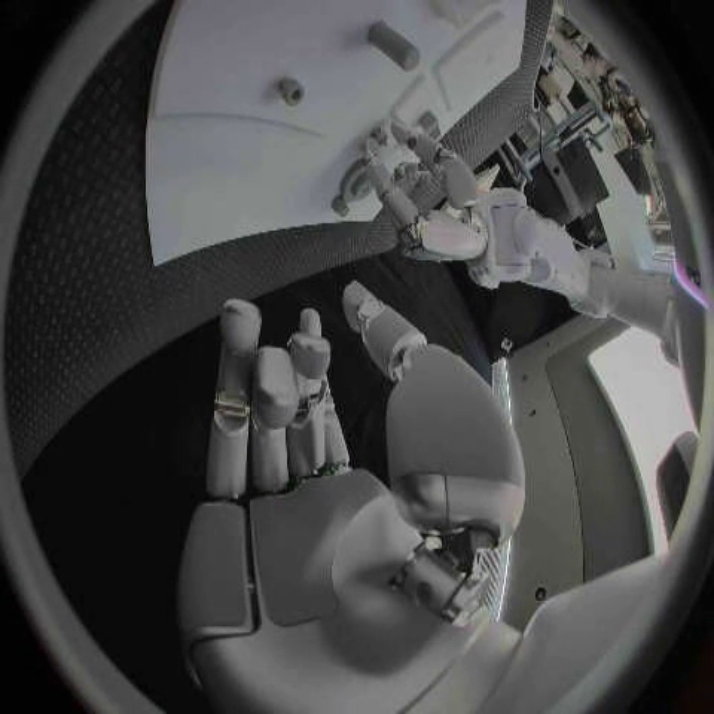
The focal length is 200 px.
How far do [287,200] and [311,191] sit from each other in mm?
32

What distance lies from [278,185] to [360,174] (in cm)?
11.0

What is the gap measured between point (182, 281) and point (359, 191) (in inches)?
9.09

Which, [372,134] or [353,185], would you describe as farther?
[353,185]

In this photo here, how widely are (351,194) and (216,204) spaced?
0.570ft

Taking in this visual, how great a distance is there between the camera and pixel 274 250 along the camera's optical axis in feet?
0.831

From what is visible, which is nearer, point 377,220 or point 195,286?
point 195,286

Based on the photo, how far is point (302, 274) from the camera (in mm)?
393

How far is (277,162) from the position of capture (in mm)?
138

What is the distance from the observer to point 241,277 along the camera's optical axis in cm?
24.3

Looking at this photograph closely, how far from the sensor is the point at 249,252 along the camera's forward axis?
0.216 m

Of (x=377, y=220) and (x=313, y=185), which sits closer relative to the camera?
(x=313, y=185)

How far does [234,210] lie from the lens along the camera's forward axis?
14.7cm

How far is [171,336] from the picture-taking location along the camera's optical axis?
204 millimetres

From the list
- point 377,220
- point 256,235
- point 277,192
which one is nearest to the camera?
point 277,192

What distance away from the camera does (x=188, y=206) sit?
10.6 centimetres

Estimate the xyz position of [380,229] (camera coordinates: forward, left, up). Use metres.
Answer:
(0.491, -0.077, 0.269)

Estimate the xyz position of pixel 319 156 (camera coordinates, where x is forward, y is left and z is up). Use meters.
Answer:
(0.163, 0.033, 0.161)

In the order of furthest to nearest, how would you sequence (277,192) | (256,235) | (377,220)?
(377,220) → (256,235) → (277,192)

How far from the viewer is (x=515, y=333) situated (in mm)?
2622

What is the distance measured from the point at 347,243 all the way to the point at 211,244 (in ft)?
1.035

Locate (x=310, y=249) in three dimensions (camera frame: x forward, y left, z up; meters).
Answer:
(0.328, 0.073, 0.150)

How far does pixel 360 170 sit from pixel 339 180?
29 mm
